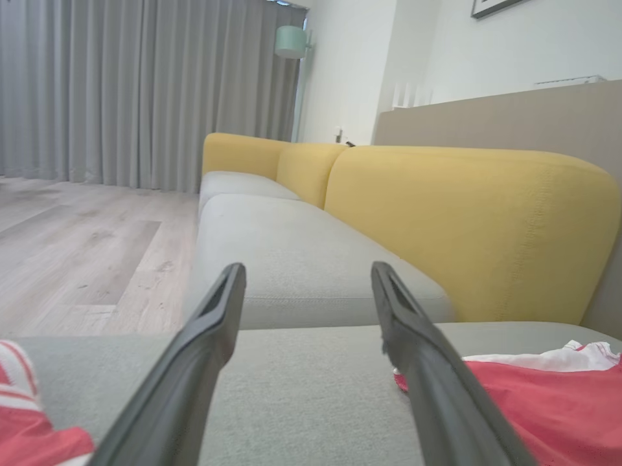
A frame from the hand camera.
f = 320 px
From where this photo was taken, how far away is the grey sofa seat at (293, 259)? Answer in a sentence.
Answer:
In this image, the depth of the grey sofa seat at (293, 259) is roughly 698 mm.
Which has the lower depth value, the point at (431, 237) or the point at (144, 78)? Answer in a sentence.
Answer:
Of the point at (431, 237) and the point at (144, 78), the lower depth value goes to the point at (431, 237).
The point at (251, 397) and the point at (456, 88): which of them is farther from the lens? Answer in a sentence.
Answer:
Between the point at (251, 397) and the point at (456, 88), the one lying at greater depth is the point at (456, 88).
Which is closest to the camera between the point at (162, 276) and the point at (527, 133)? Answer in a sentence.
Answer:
Looking at the point at (162, 276) and the point at (527, 133), the camera sits closer to the point at (527, 133).
